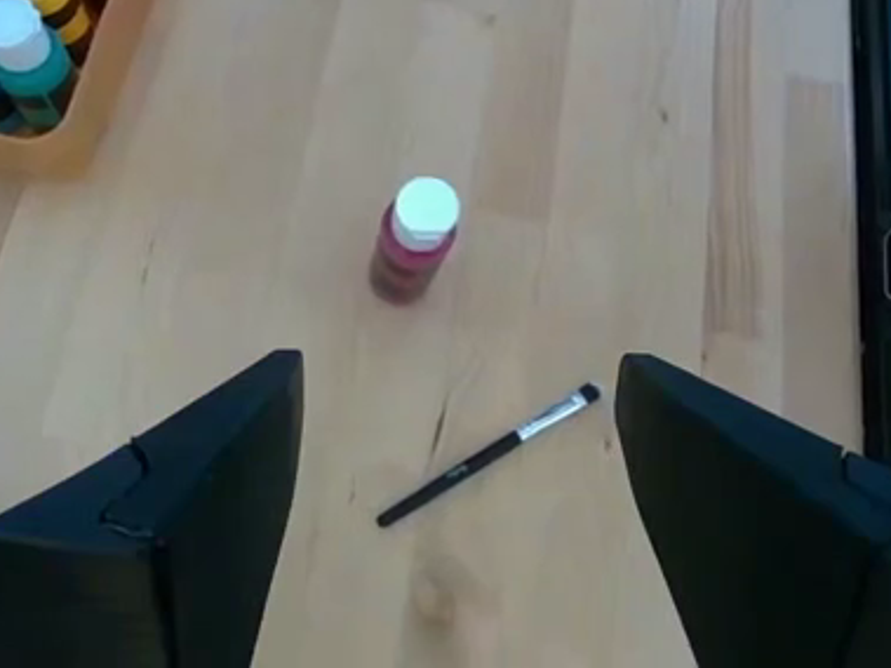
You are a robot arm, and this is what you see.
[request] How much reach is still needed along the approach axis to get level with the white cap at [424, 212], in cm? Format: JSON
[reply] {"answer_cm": 20.7}
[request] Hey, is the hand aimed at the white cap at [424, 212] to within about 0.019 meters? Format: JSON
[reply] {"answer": false}
